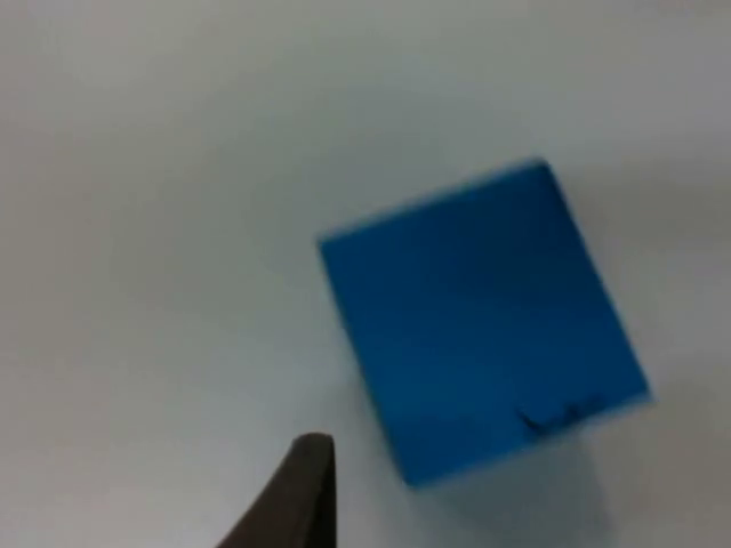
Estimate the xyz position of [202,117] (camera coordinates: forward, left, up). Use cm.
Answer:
(18.7, 4.3, 4.7)

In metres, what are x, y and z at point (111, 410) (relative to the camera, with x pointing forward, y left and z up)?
(0.175, 0.063, -0.029)

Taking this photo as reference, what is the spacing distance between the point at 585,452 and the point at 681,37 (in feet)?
0.394

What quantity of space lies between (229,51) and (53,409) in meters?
0.104

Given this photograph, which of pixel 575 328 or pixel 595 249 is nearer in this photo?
pixel 575 328

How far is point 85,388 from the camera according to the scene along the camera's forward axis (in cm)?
17.5

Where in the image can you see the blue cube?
[480, 321]

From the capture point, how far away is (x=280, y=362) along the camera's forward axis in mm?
179

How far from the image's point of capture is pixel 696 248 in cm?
19.0

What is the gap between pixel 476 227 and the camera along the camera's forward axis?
0.130 m

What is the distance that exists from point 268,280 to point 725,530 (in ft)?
0.436

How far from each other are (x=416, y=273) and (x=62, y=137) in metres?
0.111

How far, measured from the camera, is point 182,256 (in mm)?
181

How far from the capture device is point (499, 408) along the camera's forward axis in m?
0.124

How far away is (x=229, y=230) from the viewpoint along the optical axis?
0.183m

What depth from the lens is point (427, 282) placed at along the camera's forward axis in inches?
5.04

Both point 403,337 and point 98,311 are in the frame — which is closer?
point 403,337
